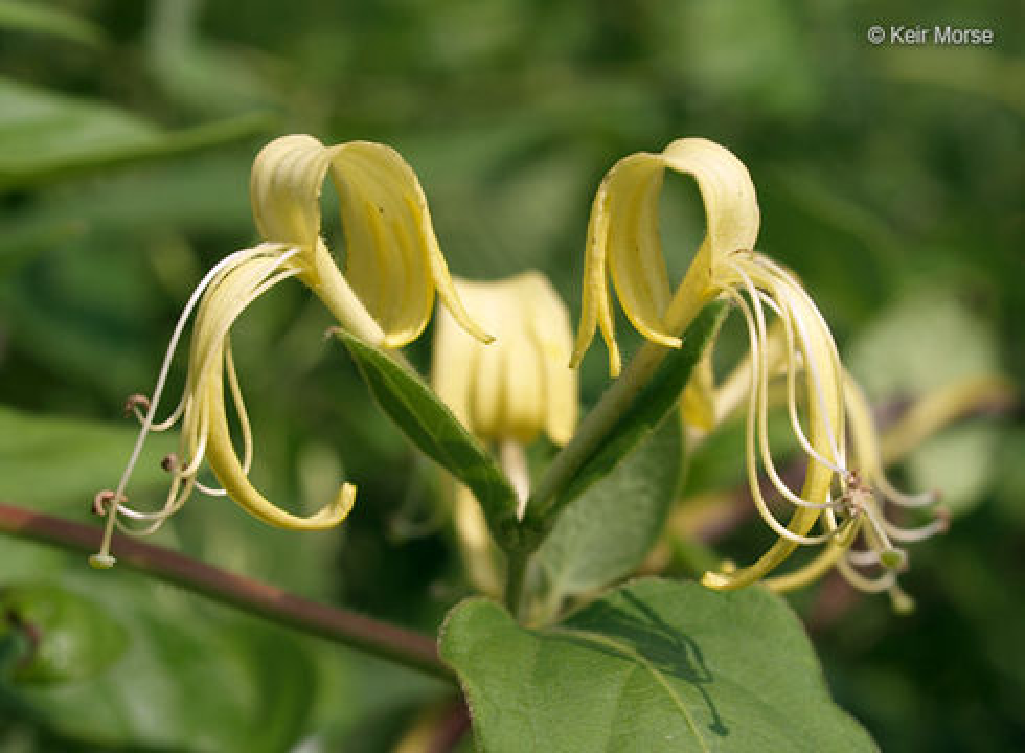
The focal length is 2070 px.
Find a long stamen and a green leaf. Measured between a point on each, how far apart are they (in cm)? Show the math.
Long stamen: pixel (153, 404), depth ≈ 15.7 cm
Green leaf: pixel (649, 402), depth ≈ 16.0 cm
Gap across the image ≈ 3.8 cm
Depth gap = 16.0 − 15.7 = 0.3 cm
Distance = √(gap across the image² + depth gap²) = √(3.8² + 0.3²) = 3.8 cm
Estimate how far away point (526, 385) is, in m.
0.192
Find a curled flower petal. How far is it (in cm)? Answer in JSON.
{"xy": [369, 231], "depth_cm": 16.6}
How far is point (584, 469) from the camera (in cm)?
16.1
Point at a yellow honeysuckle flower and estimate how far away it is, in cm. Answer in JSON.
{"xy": [766, 356], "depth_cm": 15.9}
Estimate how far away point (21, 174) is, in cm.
19.6
